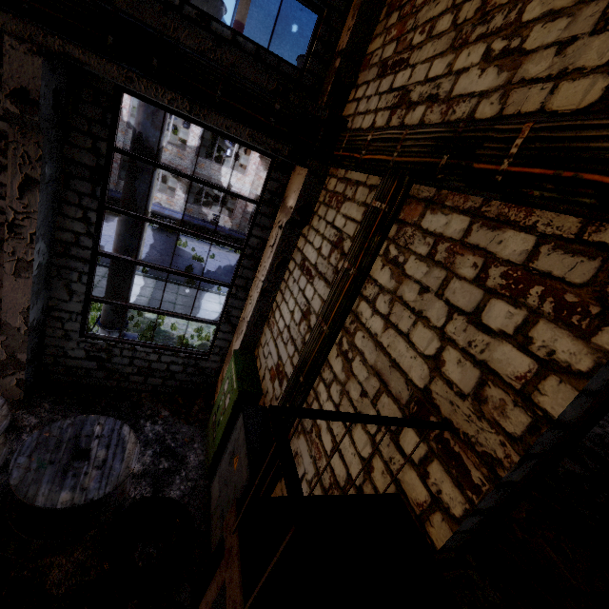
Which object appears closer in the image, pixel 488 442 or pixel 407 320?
pixel 488 442

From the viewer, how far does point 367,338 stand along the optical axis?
137 inches

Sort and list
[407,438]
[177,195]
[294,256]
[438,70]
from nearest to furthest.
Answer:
[407,438] → [438,70] → [294,256] → [177,195]

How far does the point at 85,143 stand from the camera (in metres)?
5.30

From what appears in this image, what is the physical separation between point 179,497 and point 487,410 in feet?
20.3

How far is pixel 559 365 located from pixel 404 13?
5.31 m

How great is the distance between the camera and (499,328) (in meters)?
2.15

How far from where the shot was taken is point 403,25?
4391mm

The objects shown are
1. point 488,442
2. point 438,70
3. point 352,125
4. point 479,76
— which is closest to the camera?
point 488,442

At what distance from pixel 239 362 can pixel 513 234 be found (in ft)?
17.8

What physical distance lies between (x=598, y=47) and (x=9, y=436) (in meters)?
9.35

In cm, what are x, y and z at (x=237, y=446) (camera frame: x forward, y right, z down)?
(512, -113, 239)

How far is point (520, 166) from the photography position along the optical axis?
2189 mm

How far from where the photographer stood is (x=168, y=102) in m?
4.57

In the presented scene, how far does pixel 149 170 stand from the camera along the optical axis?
6.63 m

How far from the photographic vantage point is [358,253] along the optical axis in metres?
3.91

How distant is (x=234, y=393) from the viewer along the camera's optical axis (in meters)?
5.95

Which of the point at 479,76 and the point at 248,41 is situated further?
the point at 248,41

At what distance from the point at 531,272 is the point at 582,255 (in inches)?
11.0

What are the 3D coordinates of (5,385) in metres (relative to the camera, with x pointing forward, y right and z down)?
(6.05, -5.94, 1.62)

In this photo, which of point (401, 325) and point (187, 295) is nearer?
point (401, 325)

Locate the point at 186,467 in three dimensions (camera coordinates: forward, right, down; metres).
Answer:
(6.60, -2.57, 3.54)

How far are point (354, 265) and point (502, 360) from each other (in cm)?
217
